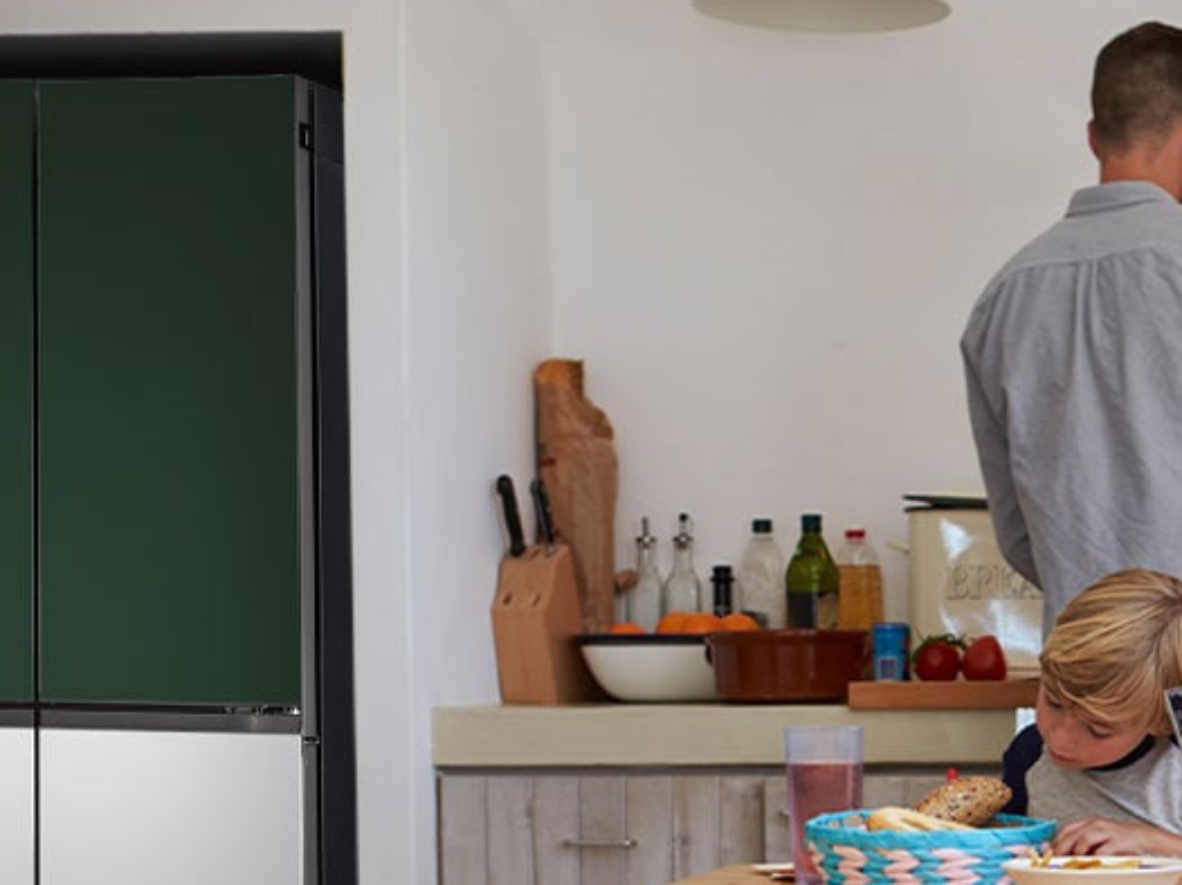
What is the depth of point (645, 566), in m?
4.621
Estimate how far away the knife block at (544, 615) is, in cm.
437.9
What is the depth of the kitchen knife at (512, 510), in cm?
443.8
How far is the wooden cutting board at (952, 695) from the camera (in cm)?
402.7
